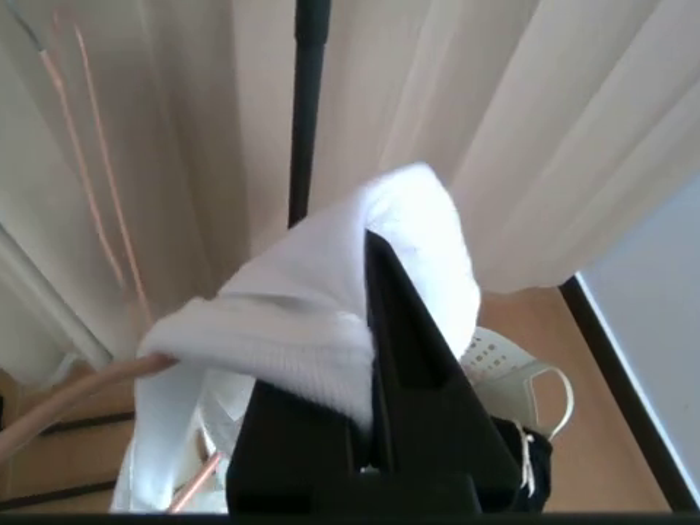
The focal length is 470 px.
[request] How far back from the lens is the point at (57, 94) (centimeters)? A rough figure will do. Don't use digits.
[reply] fifty-seven centimetres
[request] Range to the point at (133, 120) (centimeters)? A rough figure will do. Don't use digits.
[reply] sixty-five centimetres
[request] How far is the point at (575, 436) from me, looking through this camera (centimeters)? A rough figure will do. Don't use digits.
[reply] one hundred forty-three centimetres
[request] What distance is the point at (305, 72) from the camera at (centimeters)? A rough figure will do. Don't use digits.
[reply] thirty-three centimetres
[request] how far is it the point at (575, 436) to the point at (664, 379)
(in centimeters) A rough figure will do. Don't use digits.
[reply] twenty-nine centimetres
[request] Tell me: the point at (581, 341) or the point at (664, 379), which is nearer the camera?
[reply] the point at (664, 379)
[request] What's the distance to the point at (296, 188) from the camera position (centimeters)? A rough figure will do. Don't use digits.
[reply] forty-four centimetres
